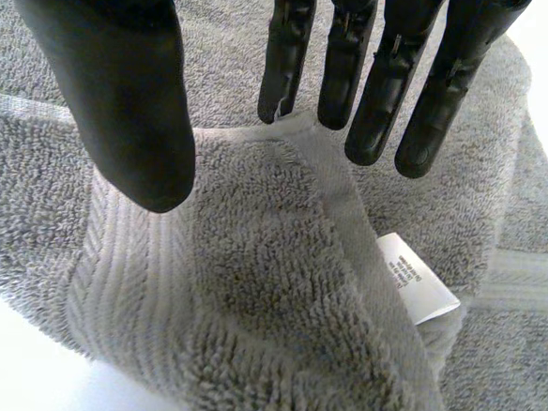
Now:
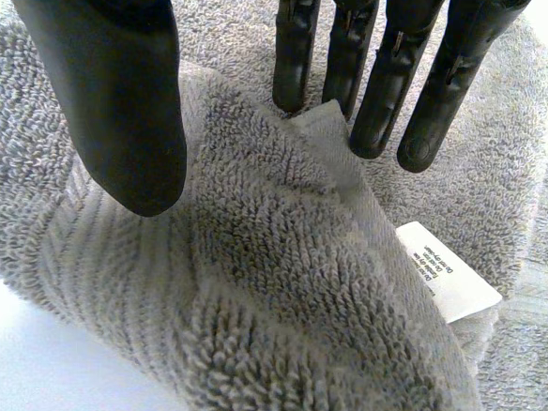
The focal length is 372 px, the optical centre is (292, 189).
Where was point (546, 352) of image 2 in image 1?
[534, 335]
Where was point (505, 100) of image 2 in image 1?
[476, 101]
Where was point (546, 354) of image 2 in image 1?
[534, 337]
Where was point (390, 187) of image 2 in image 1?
[372, 201]
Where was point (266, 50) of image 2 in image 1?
[242, 91]
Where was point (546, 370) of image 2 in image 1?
[535, 352]
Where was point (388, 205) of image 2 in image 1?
[367, 216]
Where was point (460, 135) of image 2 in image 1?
hidden
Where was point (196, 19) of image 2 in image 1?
hidden
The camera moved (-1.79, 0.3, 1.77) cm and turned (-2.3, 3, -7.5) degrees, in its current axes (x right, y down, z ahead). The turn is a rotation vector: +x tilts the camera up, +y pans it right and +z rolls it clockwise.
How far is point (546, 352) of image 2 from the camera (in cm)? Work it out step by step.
Match in image 1: (534, 335)
Lens distortion: small
Corrected for the turn = (534, 335) rotated by (2.3, -3, 7.5) degrees = (485, 341)
Parallax in x = 485 - 546 = -61 px
Pixels from centre = 485 - 292 = 193 px
Depth = (focal length · move right - pixels from centre · move ahead) / parallax = (372 · (-1.79) - 193 · 1.77) / (-61) = (-665.88 - 341.61) / (-61) = -1007.49 / (-61) = 16.5 cm
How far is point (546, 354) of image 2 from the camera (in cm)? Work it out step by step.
Match in image 1: (534, 337)
Lens distortion: small
Corrected for the turn = (534, 337) rotated by (2.3, -3, 7.5) degrees = (484, 343)
Parallax in x = 484 - 546 = -62 px
Pixels from centre = 484 - 292 = 192 px
Depth = (focal length · move right - pixels from centre · move ahead) / parallax = (372 · (-1.79) - 192 · 1.77) / (-62) = (-665.88 - 339.84) / (-62) = -1005.72 / (-62) = 16.2 cm
